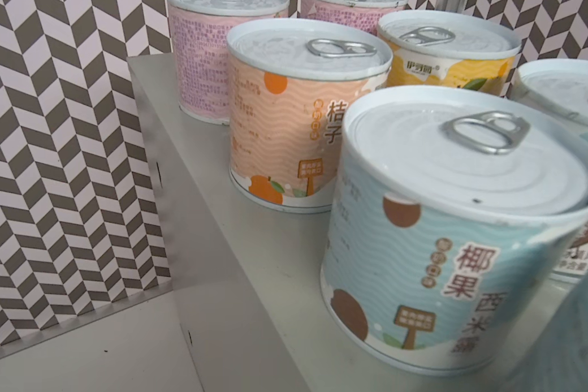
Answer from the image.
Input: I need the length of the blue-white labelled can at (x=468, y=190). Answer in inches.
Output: around 4 in
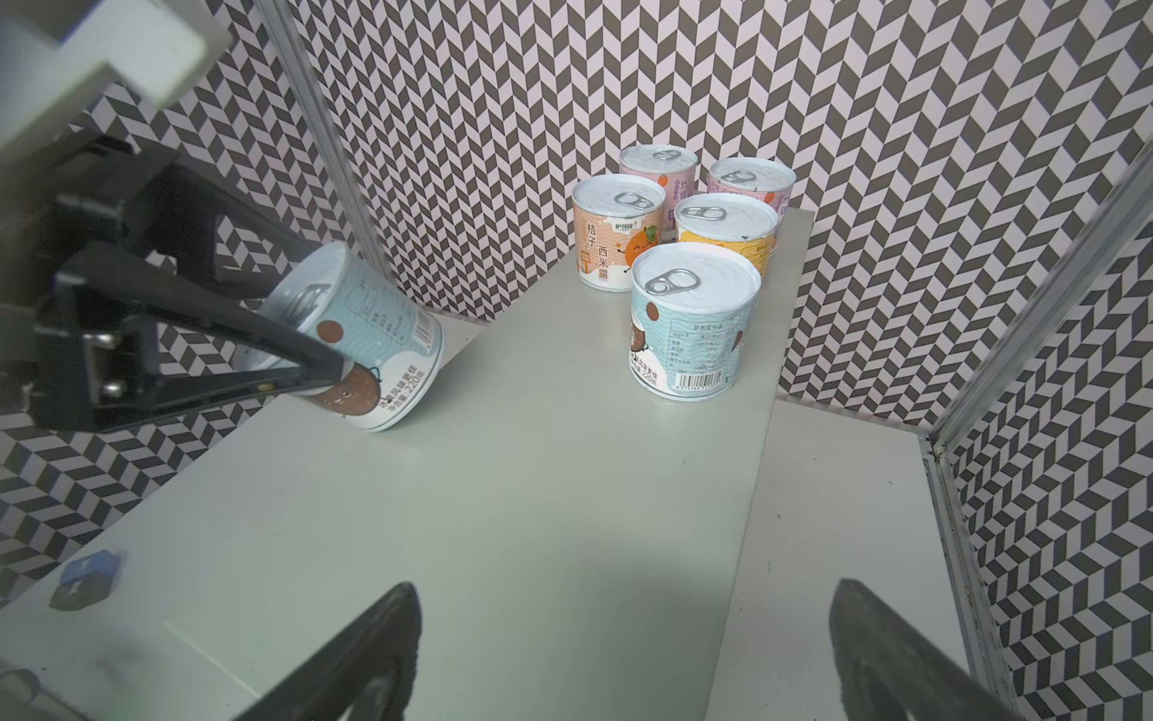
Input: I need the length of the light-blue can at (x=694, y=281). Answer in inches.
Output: around 4 in
